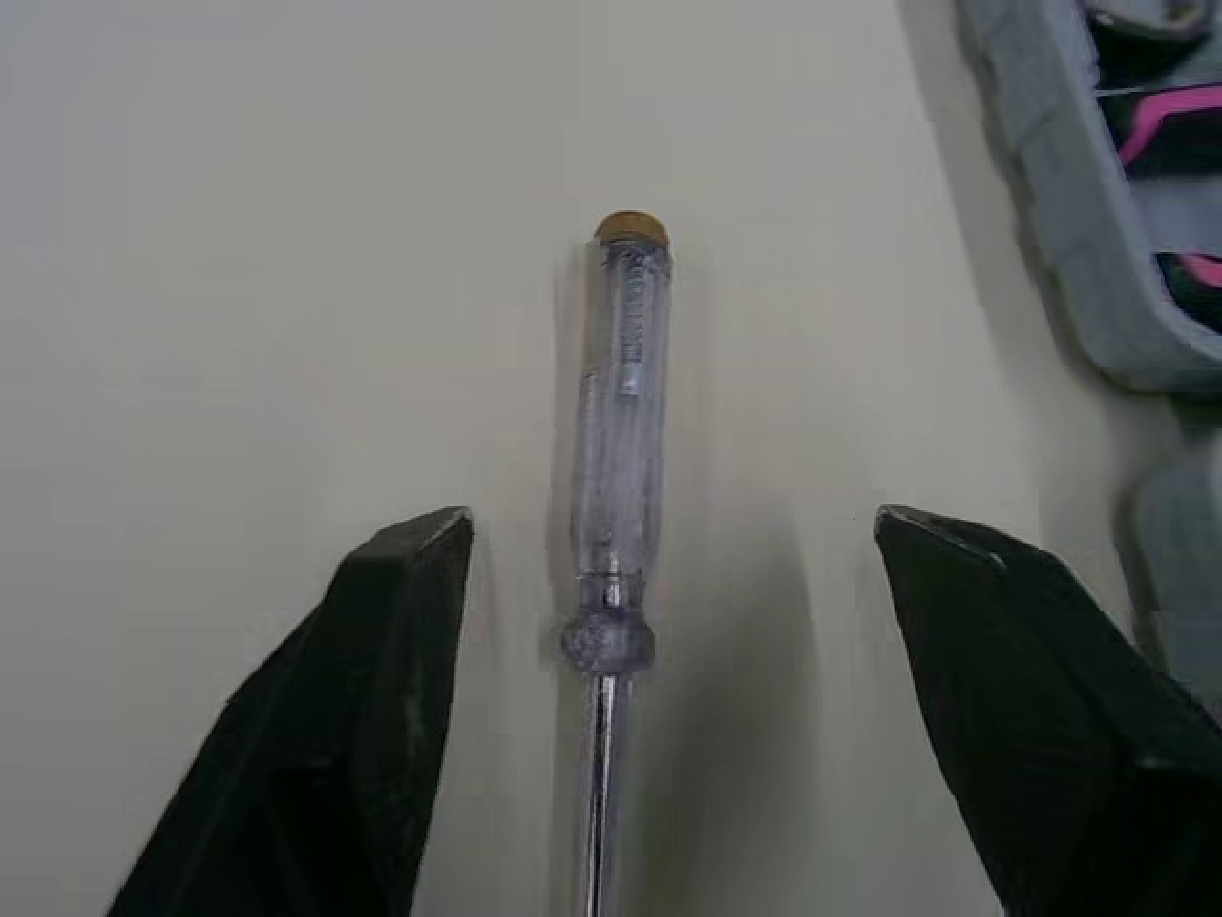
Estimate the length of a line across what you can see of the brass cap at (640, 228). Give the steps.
Actual size ≈ 1.1 cm
Endpoints: (598, 226), (665, 230)
Size in pixels = sqrt((665 - 598)^2 + (230 - 226)^2) = 67 px
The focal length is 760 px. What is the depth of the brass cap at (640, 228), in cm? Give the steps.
Distance from the camera = focal length * actual size / size in pixels = 760 * 1.1 / 67 = 12.5 cm
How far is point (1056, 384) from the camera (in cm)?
13.0
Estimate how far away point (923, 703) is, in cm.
9.0
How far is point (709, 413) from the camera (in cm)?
12.4
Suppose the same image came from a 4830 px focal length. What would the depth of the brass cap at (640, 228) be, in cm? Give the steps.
Distance from the camera = focal length * actual size / size in pixels = 4830 * 1.1 / 67 = 79.3 cm
